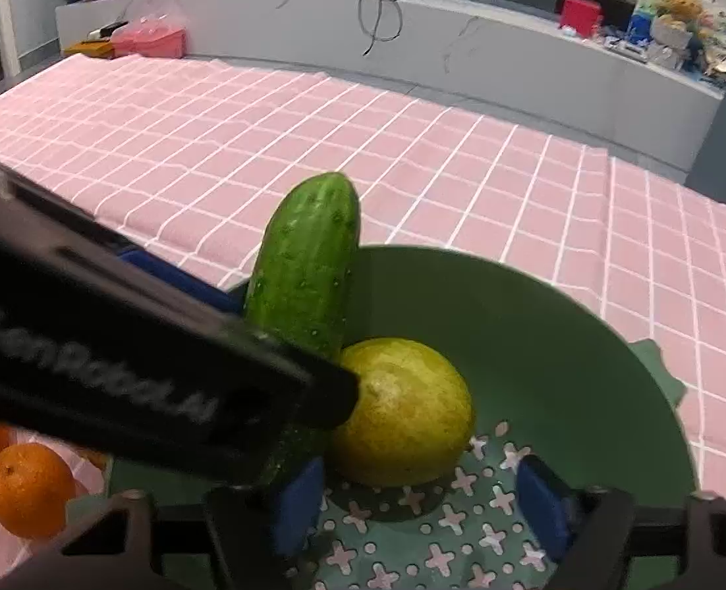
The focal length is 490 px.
Depth reading at pixel column 179, row 13? Use centimetres. Answer in a sentence.
=> That's 175 centimetres.
i need the depth for pixel column 657, row 519
Use centimetres. Tell me briefly.
=> Maybe 7 centimetres.
Given pixel column 592, row 332 and pixel column 201, row 72, return the one farther from the camera. Tell me briefly.
=> Pixel column 201, row 72.
Please tell me the depth of pixel column 686, row 442 as seen from the camera. Use centimetres. Tell me briefly.
=> 14 centimetres from the camera.
